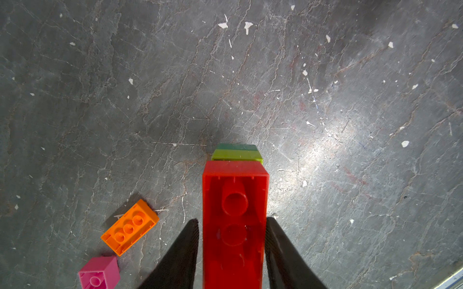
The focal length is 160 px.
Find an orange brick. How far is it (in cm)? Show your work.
Pixel: (140, 219)
Endpoints: (109, 247), (150, 209)
Span in pixels = sqrt((150 - 109)^2 + (247 - 209)^2) = 56 px
Actual span: about 6.7 cm
Depth = focal length * actual span / span in pixels = 160 * 6.7 / 56 = 19.1 cm
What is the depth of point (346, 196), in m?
0.18
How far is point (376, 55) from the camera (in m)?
0.16
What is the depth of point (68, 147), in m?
0.19
